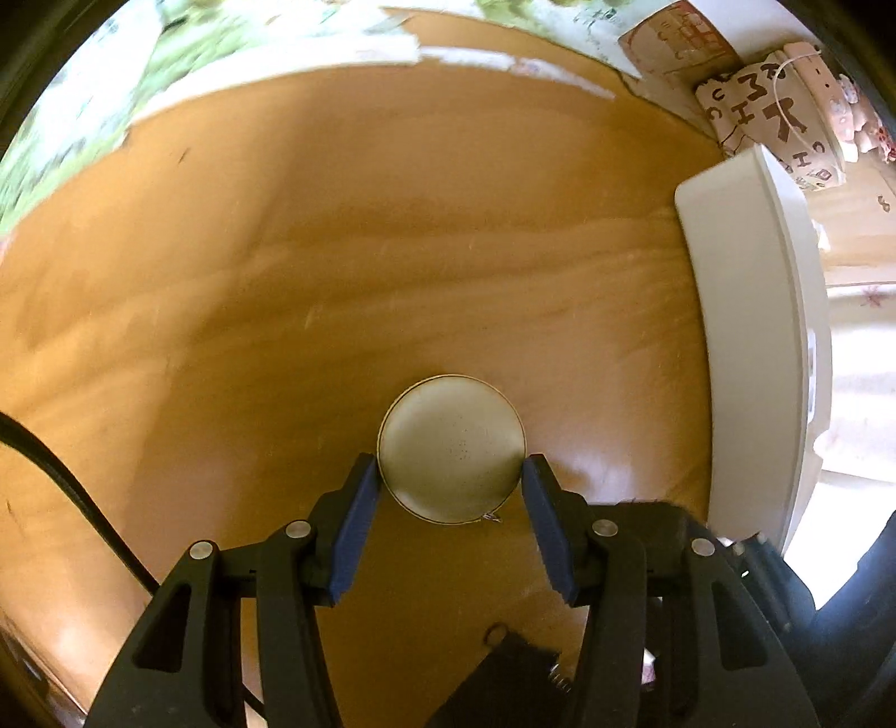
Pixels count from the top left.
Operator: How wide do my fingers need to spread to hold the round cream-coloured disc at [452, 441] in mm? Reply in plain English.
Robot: roughly 51 mm
